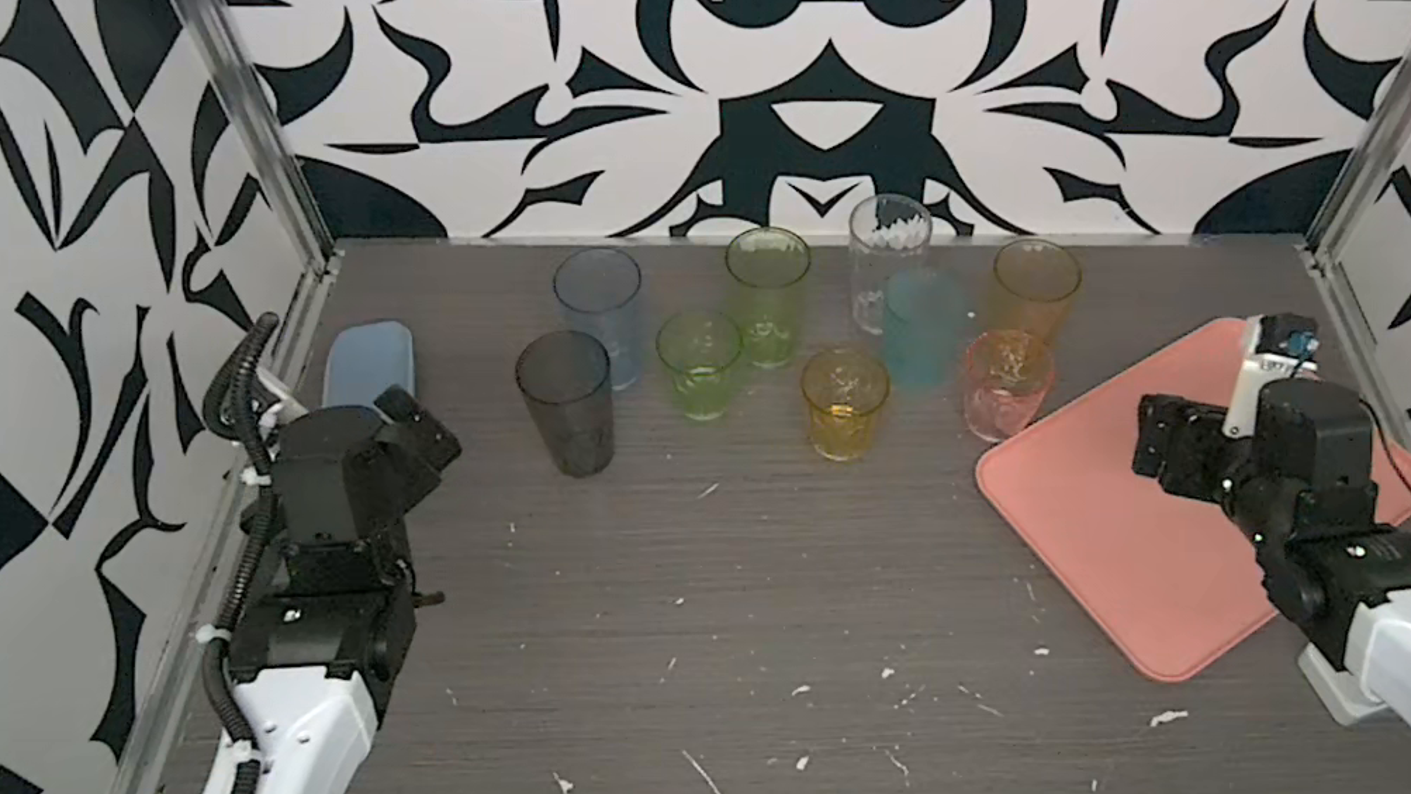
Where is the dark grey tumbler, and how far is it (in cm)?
(564, 375), 95.4 cm
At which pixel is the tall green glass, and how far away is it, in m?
(767, 266), 1.039 m
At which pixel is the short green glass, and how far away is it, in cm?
(687, 342), 105.2 cm
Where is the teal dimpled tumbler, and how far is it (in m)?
(927, 321), 1.069 m
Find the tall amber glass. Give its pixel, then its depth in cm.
(1036, 282), 102.3 cm
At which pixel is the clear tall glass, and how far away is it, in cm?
(892, 238), 113.7 cm
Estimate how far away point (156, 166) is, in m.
0.979
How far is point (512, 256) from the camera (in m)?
1.258
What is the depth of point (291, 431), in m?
0.616
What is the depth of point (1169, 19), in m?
1.076
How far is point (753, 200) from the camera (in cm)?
124.0
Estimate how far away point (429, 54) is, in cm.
109.2
